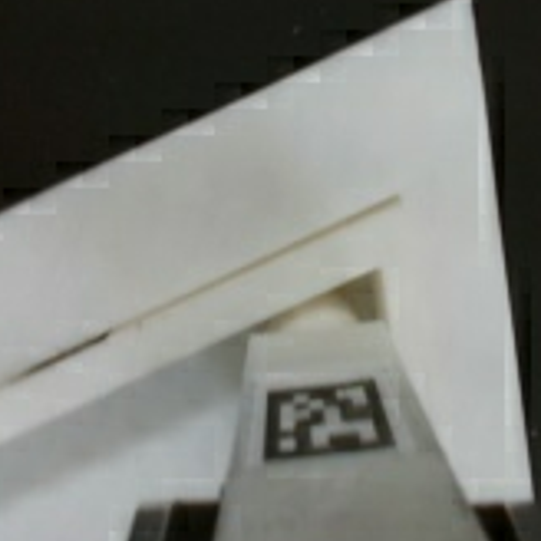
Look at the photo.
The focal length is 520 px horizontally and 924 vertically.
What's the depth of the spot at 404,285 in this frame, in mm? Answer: roughly 118mm
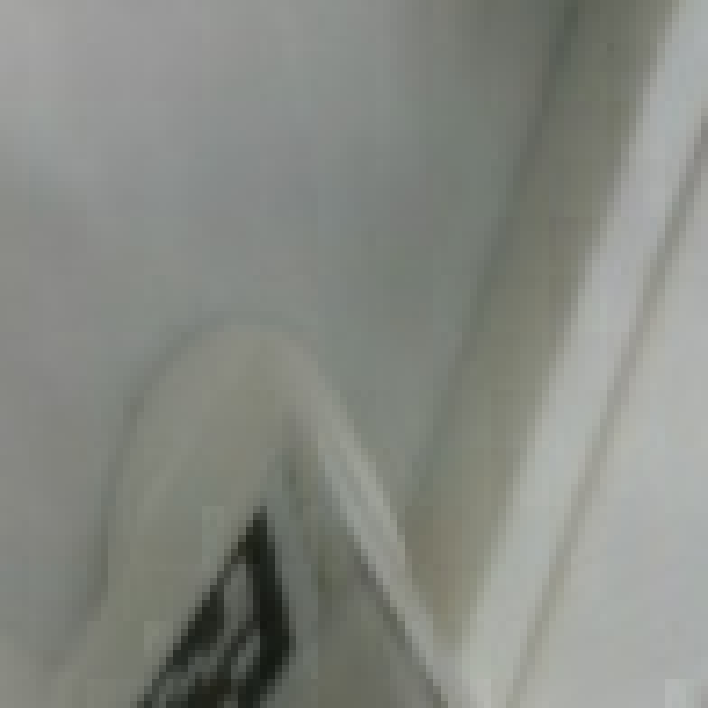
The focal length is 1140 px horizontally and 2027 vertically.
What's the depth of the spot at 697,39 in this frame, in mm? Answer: roughly 125mm
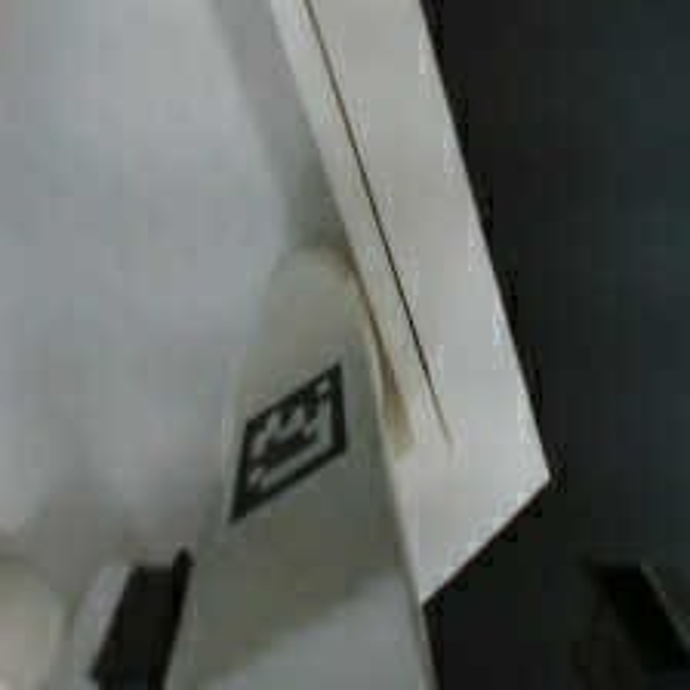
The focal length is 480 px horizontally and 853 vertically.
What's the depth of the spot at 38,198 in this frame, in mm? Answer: roughly 136mm
